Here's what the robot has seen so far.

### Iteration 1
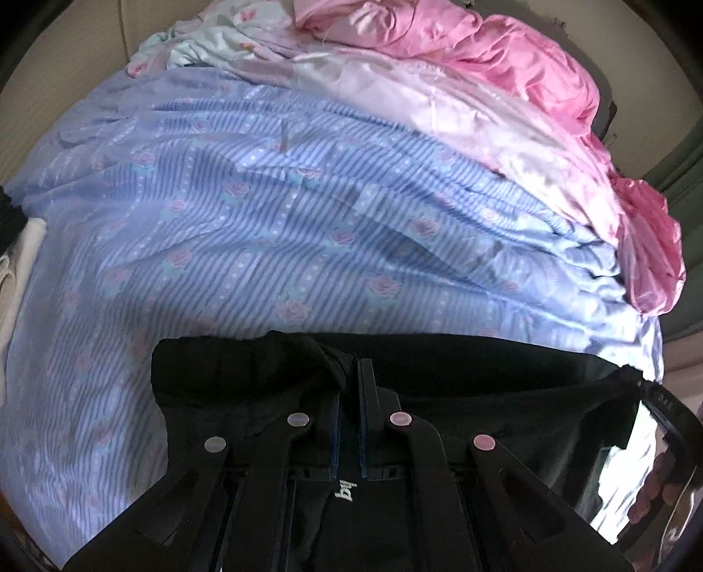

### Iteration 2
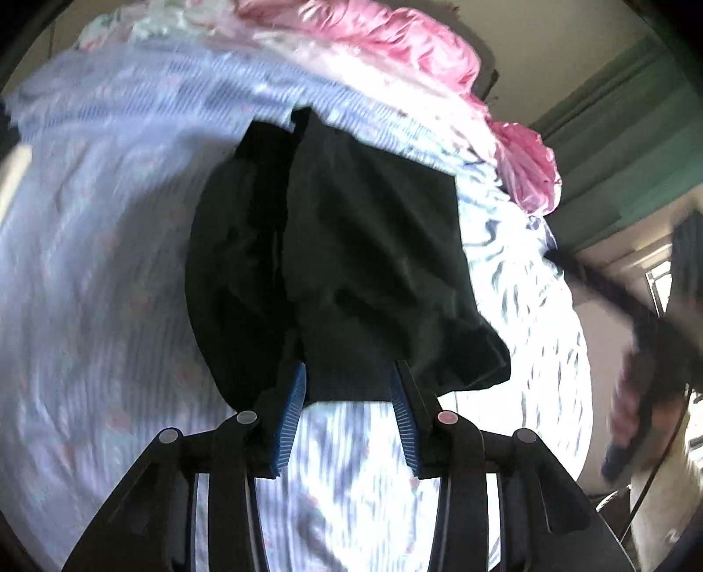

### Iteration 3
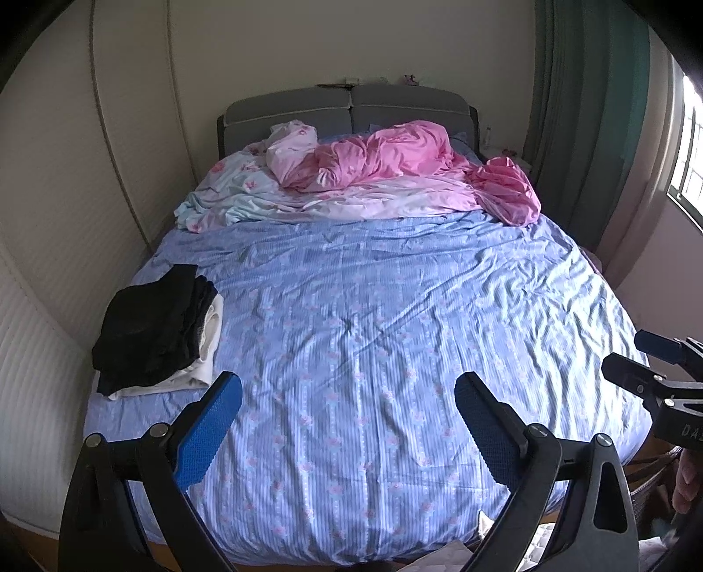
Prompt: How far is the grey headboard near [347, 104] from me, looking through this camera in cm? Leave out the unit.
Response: 147.0

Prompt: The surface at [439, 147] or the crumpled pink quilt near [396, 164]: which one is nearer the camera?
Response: crumpled pink quilt near [396, 164]

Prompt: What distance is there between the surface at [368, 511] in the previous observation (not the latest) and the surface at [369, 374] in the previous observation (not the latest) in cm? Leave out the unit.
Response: 13.8

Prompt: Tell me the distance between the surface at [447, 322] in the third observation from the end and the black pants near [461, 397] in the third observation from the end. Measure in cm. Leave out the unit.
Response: 7.3

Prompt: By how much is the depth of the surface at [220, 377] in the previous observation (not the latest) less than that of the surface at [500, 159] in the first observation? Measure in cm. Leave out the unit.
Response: 12.0

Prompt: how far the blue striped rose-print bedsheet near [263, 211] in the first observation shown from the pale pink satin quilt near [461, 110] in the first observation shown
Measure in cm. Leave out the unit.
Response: 26.8

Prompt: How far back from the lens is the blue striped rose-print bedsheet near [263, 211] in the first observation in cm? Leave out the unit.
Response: 20.7

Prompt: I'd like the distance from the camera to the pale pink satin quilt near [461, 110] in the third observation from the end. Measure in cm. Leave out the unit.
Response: 25.2

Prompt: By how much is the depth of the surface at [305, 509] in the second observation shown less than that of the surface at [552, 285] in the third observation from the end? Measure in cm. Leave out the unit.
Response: 5.9

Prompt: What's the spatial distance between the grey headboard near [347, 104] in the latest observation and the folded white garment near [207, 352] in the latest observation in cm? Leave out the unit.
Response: 173.3

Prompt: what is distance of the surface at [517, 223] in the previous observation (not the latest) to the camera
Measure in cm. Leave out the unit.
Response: 51.9

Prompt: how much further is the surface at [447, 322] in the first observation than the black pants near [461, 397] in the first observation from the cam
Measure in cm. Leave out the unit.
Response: 6.0

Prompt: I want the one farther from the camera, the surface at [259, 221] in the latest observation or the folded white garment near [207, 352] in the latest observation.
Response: surface at [259, 221] in the latest observation

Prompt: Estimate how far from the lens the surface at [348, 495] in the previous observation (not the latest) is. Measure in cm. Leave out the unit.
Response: 17.9

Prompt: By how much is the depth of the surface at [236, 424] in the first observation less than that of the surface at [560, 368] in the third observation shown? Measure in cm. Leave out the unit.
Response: 35.8

